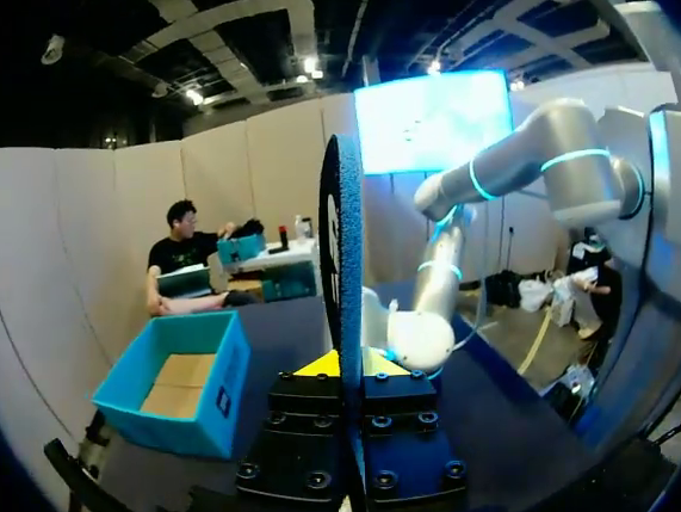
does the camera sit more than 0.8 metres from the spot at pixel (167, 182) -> Yes.
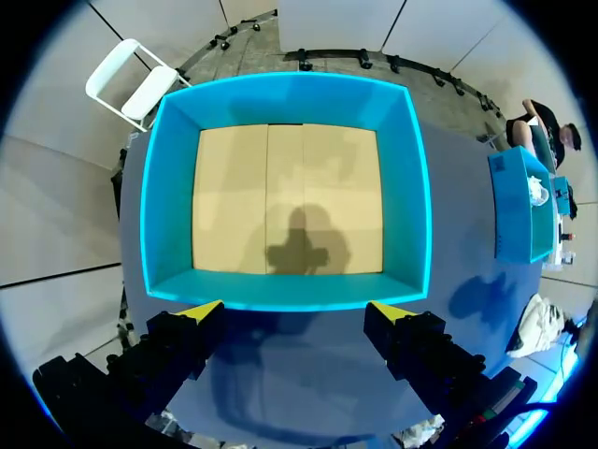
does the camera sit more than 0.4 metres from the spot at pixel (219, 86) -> No.
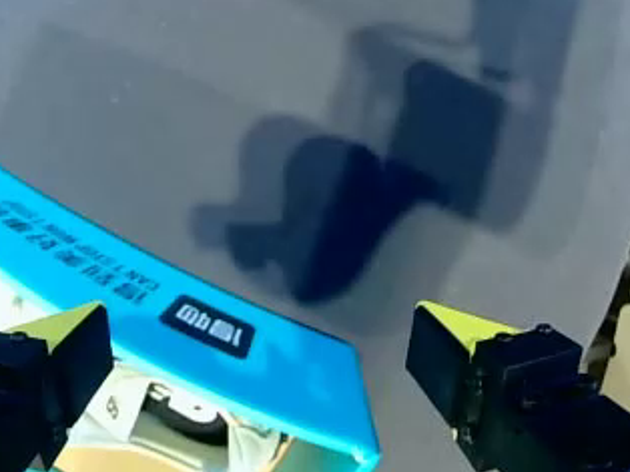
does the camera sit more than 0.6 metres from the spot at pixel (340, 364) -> No.
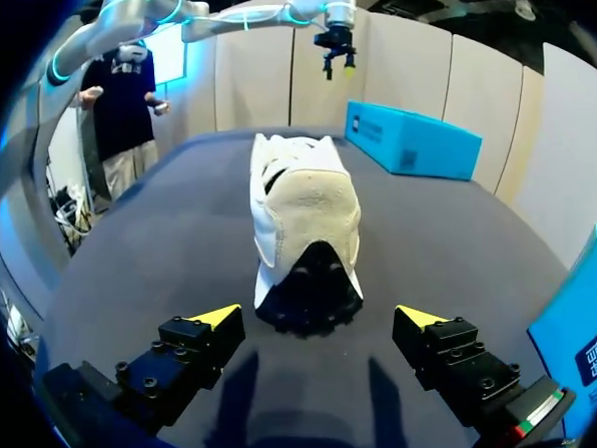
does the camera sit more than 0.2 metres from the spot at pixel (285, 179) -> No.
